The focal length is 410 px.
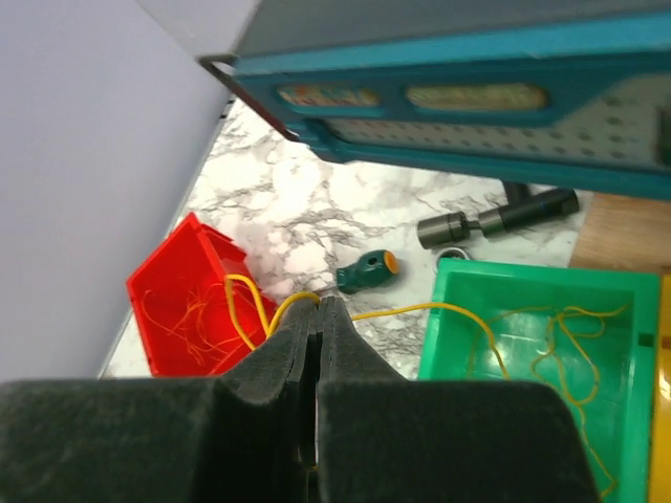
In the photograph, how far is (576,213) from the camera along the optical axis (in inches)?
12.99

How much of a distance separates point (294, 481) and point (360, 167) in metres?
0.42

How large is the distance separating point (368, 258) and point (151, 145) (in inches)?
17.31

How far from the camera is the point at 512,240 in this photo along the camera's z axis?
1.146 feet

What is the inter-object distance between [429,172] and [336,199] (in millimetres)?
110

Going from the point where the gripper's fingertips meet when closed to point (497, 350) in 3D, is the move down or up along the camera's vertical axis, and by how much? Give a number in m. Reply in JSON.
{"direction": "down", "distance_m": 0.053}

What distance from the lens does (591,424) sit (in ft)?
0.86

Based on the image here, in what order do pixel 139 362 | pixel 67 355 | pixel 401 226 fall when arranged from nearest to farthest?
pixel 401 226 < pixel 139 362 < pixel 67 355

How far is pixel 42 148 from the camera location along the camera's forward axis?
519 millimetres

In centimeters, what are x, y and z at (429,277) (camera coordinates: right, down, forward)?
(8.3, 2.1, 37.5)

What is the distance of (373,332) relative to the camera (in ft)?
1.25

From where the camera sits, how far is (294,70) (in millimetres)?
90

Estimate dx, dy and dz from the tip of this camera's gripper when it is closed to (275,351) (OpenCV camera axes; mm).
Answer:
(-8, 2, -56)

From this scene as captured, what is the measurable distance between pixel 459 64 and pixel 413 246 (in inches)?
13.13

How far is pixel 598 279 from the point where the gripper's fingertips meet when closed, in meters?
0.17

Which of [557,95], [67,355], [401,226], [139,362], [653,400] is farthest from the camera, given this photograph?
[67,355]

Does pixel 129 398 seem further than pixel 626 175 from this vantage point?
No

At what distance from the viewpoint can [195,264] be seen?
0.49m

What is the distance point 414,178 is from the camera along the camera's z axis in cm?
42.6

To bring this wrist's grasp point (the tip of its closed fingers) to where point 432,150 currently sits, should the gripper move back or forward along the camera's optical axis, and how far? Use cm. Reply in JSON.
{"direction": "back", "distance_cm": 4.9}

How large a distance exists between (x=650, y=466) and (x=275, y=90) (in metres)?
0.23

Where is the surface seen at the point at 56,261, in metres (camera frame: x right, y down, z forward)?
(-0.381, 0.010, 0.550)

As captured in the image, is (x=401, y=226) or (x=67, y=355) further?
(x=67, y=355)

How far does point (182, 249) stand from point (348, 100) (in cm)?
42.5

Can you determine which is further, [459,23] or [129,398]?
[459,23]

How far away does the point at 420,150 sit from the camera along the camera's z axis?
0.339 feet

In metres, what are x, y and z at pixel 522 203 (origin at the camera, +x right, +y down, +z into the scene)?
(0.151, -0.041, 0.335)
